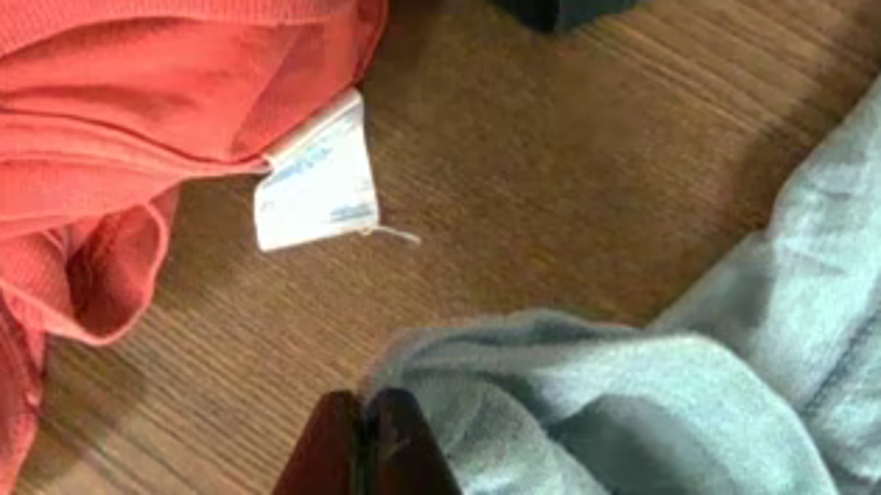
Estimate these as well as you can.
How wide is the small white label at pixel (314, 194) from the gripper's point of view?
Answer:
Roughly 27 mm.
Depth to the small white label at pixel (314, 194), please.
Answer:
Roughly 234 mm.
